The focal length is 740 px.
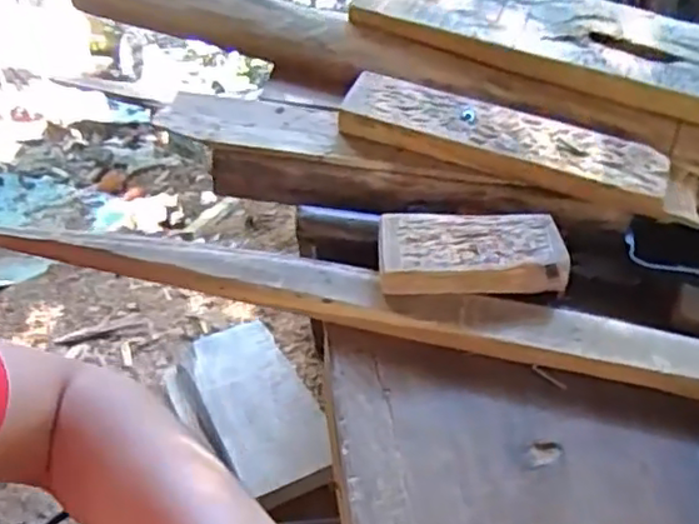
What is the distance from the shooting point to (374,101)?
0.63 meters

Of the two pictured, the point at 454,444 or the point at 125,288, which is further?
the point at 125,288

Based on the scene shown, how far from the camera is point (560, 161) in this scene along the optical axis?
59.0cm

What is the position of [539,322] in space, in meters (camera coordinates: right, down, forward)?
(0.139, 0.044, 0.535)

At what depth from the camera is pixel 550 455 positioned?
494 millimetres

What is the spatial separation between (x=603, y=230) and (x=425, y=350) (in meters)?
0.18

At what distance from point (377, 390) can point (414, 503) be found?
0.278 feet

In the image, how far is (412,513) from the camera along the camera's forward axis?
1.541 ft

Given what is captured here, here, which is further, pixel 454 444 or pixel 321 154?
pixel 321 154

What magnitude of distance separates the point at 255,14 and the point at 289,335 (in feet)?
3.09

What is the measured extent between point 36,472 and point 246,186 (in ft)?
0.99

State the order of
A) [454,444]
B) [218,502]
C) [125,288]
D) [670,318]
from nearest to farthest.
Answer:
[218,502]
[454,444]
[670,318]
[125,288]

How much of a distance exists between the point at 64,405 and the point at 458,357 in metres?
0.27

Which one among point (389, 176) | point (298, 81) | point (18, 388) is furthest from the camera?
point (298, 81)

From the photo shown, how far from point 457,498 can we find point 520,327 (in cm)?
13.2

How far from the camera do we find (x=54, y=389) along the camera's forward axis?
41.5cm

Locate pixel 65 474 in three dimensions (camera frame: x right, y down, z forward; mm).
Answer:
(-150, 112, 401)

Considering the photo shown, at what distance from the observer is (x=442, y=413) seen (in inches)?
20.34

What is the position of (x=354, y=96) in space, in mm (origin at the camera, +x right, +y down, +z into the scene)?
(5, -141, 633)

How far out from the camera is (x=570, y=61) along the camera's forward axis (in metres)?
0.63

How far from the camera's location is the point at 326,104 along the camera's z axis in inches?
25.71

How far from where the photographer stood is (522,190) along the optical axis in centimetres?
60.1
